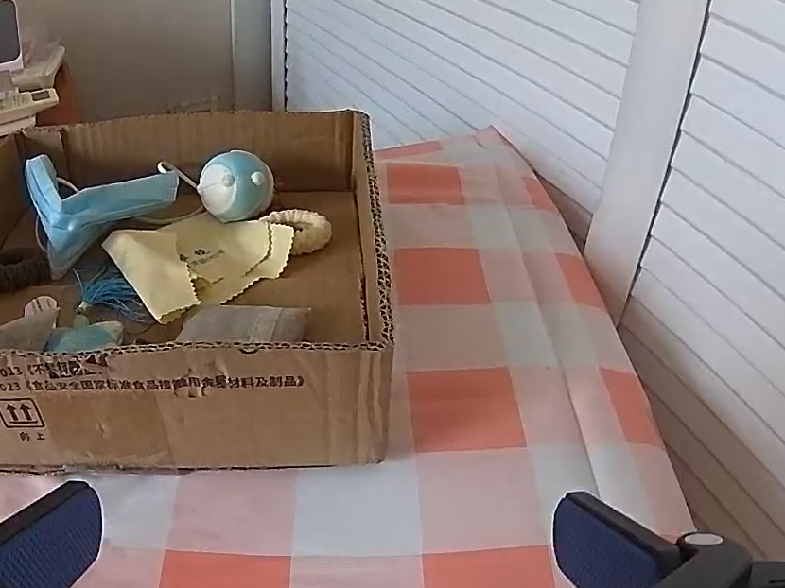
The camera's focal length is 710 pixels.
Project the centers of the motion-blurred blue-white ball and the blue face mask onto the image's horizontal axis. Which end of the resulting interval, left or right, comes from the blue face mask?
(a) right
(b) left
(b) left
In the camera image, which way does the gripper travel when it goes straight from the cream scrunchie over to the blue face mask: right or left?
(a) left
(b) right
(a) left
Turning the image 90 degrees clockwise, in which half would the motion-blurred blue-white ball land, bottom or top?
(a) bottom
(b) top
(b) top
